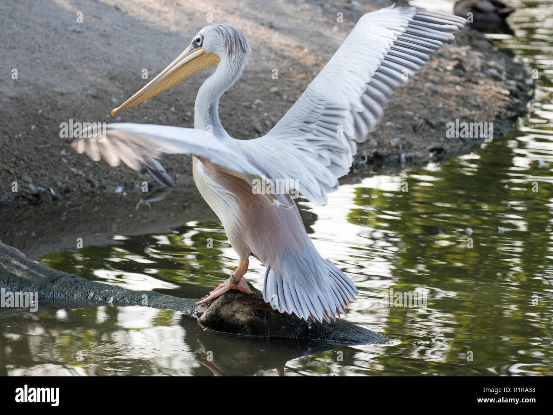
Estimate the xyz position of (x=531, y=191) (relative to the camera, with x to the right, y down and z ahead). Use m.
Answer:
(2.55, -0.16, 7.32)

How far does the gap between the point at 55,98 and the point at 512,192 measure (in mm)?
4913

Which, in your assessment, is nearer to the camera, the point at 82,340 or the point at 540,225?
the point at 82,340

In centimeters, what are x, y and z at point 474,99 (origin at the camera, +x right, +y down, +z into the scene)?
(279, -152, 1031)

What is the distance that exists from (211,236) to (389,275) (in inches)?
63.3

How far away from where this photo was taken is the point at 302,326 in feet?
14.4

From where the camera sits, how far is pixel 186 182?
7.74 meters

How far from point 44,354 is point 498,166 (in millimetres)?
5790

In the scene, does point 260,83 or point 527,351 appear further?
point 260,83

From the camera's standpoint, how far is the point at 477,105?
10223 millimetres

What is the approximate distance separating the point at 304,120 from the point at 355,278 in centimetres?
144

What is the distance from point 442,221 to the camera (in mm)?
6526

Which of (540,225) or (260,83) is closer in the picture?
(540,225)

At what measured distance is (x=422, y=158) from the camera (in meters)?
8.76

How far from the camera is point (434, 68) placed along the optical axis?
36.0ft

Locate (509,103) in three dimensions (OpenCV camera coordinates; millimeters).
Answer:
(3407, -1519, 10700)

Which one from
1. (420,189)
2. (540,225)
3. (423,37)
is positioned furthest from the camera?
(420,189)

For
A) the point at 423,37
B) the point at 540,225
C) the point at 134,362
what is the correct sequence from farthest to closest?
the point at 540,225 → the point at 423,37 → the point at 134,362

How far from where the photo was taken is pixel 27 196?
22.8ft

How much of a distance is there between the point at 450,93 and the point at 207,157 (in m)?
7.64

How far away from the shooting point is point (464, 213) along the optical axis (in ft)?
22.1

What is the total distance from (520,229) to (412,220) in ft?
3.01

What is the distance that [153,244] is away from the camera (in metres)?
5.95
